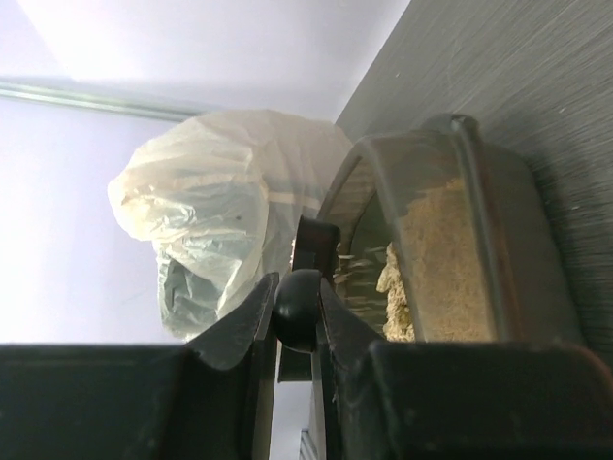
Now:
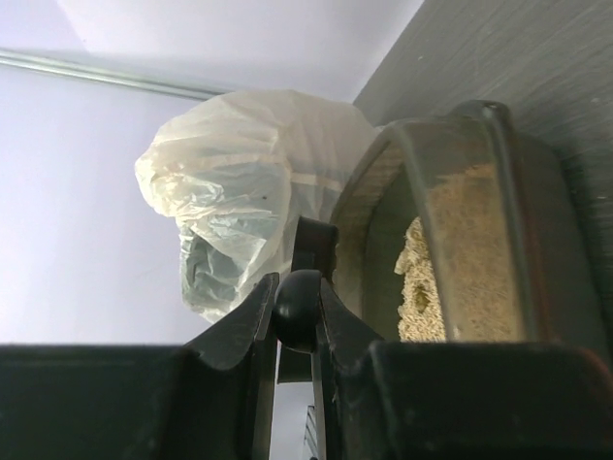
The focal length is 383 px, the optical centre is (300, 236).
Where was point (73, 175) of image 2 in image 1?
[56, 200]
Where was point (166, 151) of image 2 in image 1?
[137, 174]
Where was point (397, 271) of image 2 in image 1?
[379, 289]
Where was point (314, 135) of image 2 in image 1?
[291, 153]
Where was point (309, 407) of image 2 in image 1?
[303, 431]
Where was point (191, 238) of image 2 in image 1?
[168, 261]
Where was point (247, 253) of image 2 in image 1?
[224, 275]
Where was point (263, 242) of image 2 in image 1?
[239, 263]
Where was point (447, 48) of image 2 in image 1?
[421, 64]
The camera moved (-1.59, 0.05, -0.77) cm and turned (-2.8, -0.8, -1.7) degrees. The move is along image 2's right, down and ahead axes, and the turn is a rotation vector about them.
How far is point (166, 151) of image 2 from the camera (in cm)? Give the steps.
Same point in image 1: (137, 174)
Lens distortion: small
With the camera's turn undone = (137, 174) rotated by (2.8, 0.8, 1.7) degrees = (144, 150)
Shift in x = 144 − 166 = -22 px
Pixels from centre = 144 − 300 = -156 px
Depth = (focal length × move right − pixels from centre × move ahead) / shift = (383 × (-1.59) − (-156) × (-0.77)) / (-22) = (-608.97 − 120.12) / (-22) = -729.09 / (-22) = 33.1 cm
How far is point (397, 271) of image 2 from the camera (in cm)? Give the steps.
Same point in image 1: (379, 289)
Lens distortion: small
With the camera's turn undone = (379, 289) rotated by (2.8, 0.8, 1.7) degrees = (383, 273)
Shift in x = 383 − 397 = -14 px
Pixels from centre = 383 − 300 = 83 px
Depth = (focal length × move right − pixels from centre × move ahead) / shift = (383 × (-1.59) − 83 × (-0.77)) / (-14) = (-608.97 − (-63.91)) / (-14) = -545.06 / (-14) = 38.9 cm
